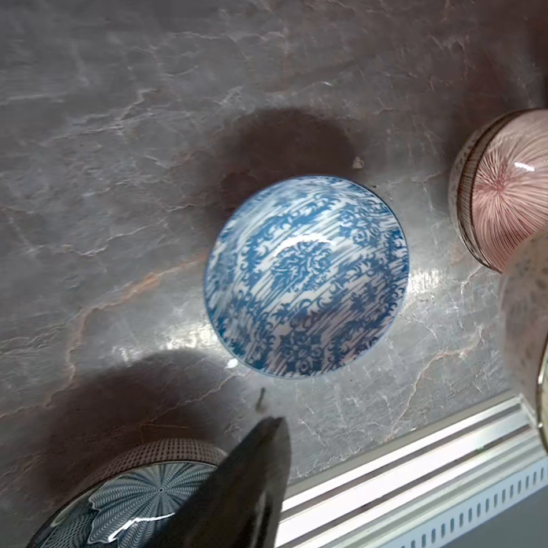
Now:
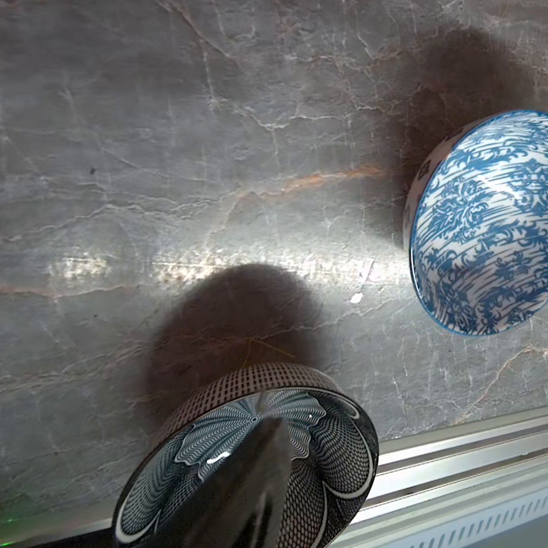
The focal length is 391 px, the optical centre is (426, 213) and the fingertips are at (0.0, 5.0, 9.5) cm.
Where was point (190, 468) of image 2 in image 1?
[108, 545]
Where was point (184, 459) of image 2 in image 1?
[99, 539]
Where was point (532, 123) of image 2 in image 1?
[310, 183]
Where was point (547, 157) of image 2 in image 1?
[352, 200]
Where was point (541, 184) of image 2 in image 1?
[365, 220]
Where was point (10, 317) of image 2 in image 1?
out of view
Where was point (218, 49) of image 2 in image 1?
[20, 210]
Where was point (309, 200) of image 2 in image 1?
[152, 298]
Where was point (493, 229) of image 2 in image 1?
[343, 268]
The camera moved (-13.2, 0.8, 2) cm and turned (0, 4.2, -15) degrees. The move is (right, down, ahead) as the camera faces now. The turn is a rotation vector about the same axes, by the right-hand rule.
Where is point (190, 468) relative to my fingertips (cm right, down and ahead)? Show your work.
Match in image 1: (108, 545)
Lens distortion: small
Without the rotation = (108, 545) rotated by (0, -4.2, 15) degrees = (-26, 465)
Disparity in x = -26 − 190 = -216 px
Pixels from centre = -26 − 426 = -452 px
Depth = (focal length × move right − pixels from centre × move ahead) ÷ disparity = (391 × (-13.2) − (-452) × 2) ÷ (-216) = (-5161.2 − (-904)) ÷ (-216) = -4257.2 ÷ (-216) = 19.7 cm
Right of the camera ≈ -11.9 cm
Down from the camera ≈ 12.1 cm
From the fingertips = (right, down, depth) − fingertips = (-11.9, 12.1, 19.7) − (0.0, 5.0, 9.5) = (-11.9, 7.1, 10.2) cm
Between the fingers? no
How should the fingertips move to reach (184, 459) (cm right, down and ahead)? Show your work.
Match in image 1: (99, 539)
Lens distortion: small
Without the rotation = (99, 539) rotated by (0, -4.2, 15) degrees = (-34, 457)
Disparity in x = -34 − 184 = -218 px
Pixels from centre = -34 − 426 = -460 px
Depth = (focal length × move right − pixels from centre × move ahead) ÷ disparity = (391 × (-13.2) − (-460) × 2) ÷ (-218) = (-5161.2 − (-920)) ÷ (-218) = -4241.2 ÷ (-218) = 19.5 cm
Right of the camera ≈ -12.1 cm
Down from the camera ≈ 11.6 cm
From the fingertips = (right, down, depth) − fingertips = (-12.1, 11.6, 19.5) − (0.0, 5.0, 9.5) = (-12.1, 6.6, 10.0) cm
Between the fingers? no
